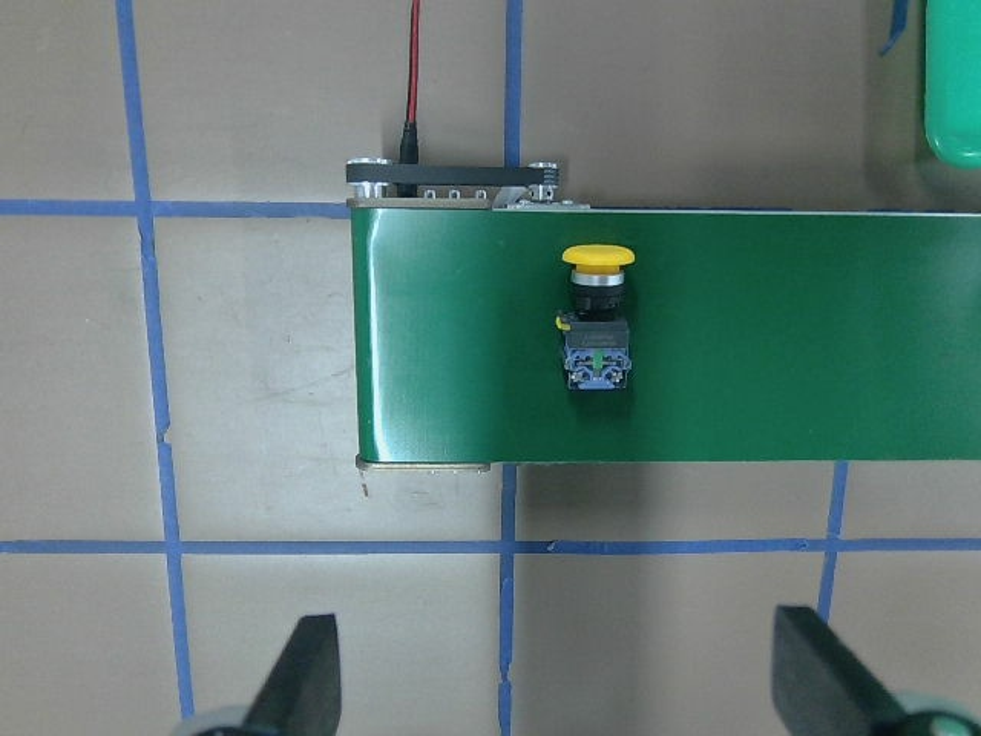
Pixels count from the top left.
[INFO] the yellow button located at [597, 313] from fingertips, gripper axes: Right: 43 mm, then up: 62 mm, then forward: 245 mm
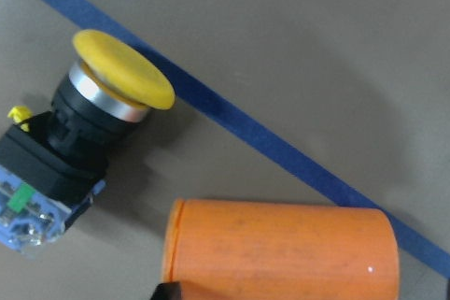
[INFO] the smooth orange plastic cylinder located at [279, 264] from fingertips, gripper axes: Left: 11 mm, then up: 15 mm, then back: 11 mm
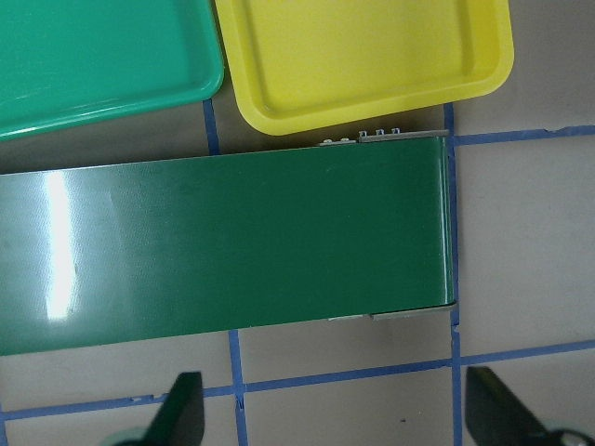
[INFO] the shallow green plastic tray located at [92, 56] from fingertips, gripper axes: Left: 203 mm, then up: 184 mm, then forward: 257 mm
